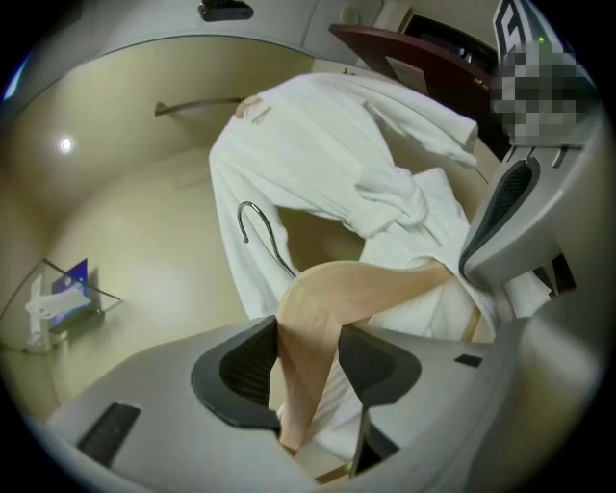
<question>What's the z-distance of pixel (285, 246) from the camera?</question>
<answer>Its depth is about 9.6 in.</answer>
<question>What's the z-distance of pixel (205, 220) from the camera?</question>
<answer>Its depth is about 16.9 in.</answer>
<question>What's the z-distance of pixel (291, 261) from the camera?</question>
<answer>Its depth is about 9.2 in.</answer>
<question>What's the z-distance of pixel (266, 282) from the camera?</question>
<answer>Its depth is about 8.9 in.</answer>
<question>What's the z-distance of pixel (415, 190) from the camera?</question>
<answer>Its depth is about 7.1 in.</answer>
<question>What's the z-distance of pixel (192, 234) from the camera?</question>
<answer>Its depth is about 15.4 in.</answer>
